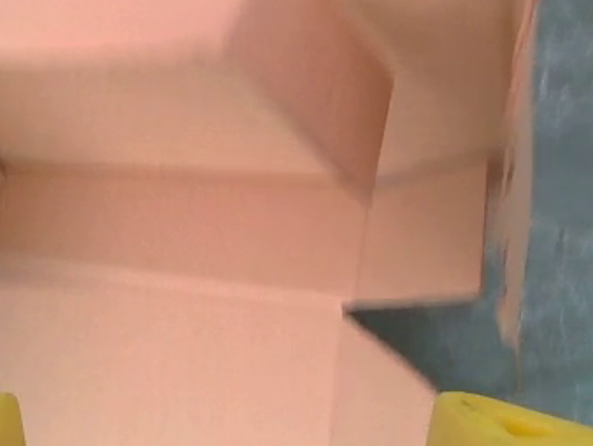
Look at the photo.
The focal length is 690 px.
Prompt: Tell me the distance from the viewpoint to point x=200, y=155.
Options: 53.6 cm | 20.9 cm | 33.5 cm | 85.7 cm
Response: 20.9 cm

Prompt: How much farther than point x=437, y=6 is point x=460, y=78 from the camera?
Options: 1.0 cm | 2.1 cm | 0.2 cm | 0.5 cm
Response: 2.1 cm

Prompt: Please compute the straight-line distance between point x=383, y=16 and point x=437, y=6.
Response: 1.2 cm

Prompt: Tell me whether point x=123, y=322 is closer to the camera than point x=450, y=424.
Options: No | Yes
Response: No

